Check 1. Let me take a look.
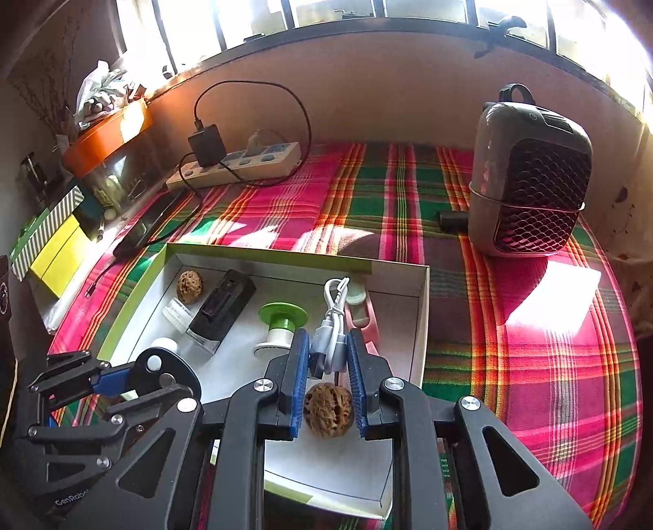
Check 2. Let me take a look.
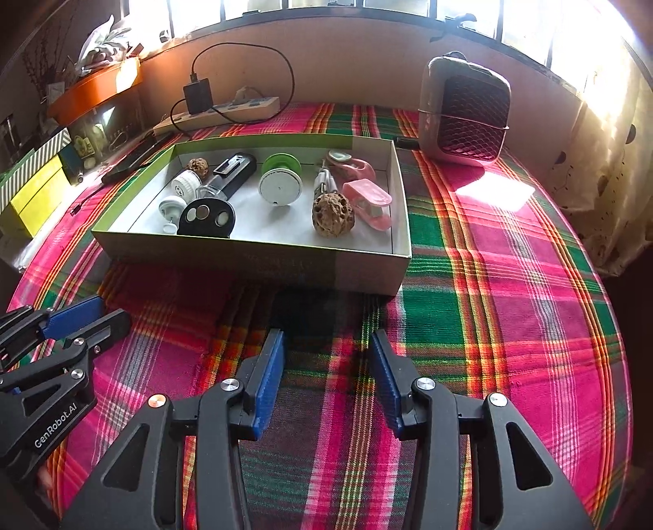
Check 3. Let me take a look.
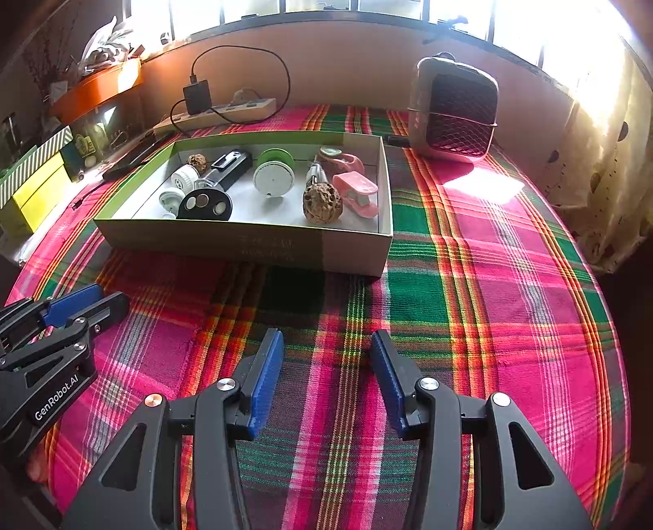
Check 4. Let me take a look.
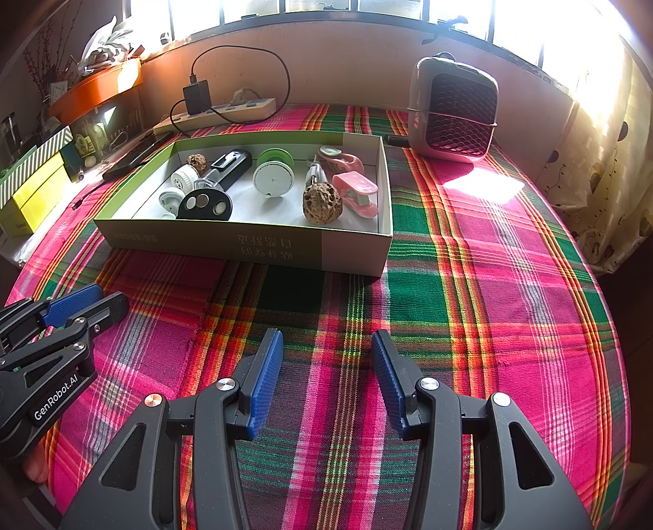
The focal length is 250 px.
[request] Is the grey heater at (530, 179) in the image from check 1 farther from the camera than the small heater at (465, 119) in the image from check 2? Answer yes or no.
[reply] no
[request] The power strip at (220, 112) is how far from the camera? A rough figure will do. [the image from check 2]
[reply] 14 inches
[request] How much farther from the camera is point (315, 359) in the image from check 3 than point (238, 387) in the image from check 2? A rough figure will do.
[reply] 2 inches
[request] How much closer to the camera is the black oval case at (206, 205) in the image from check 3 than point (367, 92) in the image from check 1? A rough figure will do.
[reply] 6 inches
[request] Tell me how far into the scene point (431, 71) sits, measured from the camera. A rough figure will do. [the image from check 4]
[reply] 7 inches
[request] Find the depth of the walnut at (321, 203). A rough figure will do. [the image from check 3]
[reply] 6 inches
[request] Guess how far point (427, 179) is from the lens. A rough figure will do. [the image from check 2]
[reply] 9 inches
